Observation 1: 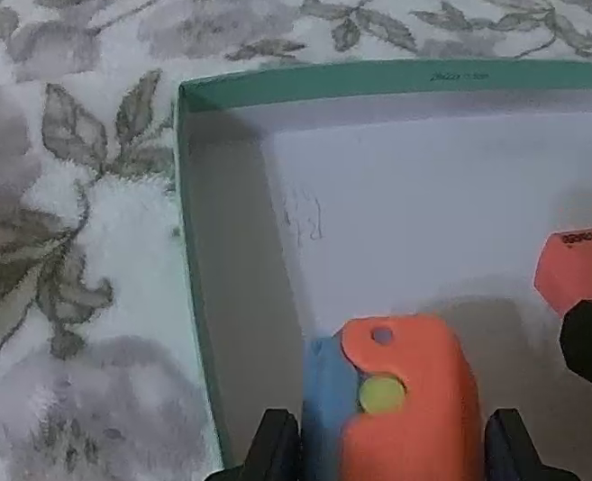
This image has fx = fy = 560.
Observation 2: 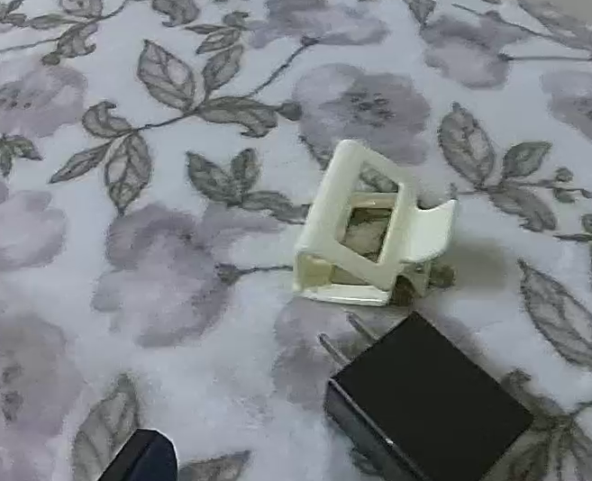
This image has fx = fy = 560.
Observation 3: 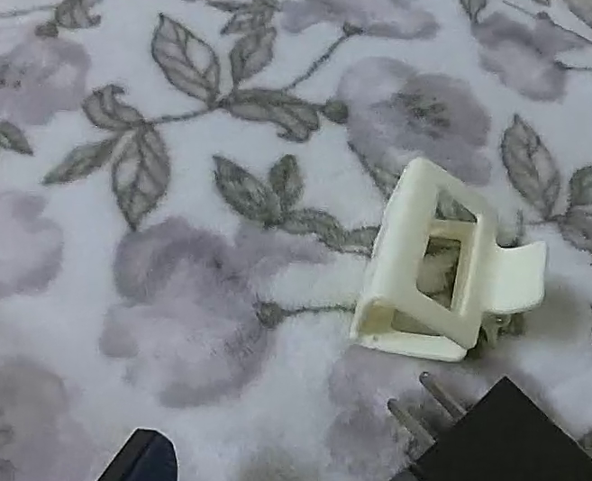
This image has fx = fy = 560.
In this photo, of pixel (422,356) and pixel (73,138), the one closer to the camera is pixel (422,356).
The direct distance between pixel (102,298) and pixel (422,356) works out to 3.8 in.
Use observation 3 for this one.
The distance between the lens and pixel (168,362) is 5.9 in.
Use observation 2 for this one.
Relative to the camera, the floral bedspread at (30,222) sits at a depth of 8.1 in.
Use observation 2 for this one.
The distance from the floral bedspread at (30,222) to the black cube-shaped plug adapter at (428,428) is 6.6 in.
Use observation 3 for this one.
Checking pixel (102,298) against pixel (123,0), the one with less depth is pixel (102,298).
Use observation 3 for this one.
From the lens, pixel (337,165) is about 7.6 in away.
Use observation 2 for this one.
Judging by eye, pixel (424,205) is 8.7 in from the camera.
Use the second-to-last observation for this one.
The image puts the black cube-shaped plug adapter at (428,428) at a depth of 5.6 in.
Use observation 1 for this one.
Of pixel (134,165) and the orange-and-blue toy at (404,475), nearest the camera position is the orange-and-blue toy at (404,475).
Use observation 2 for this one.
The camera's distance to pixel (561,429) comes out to 6.7 in.
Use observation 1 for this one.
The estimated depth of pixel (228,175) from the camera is 8.0 in.
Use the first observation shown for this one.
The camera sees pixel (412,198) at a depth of 7.9 in.
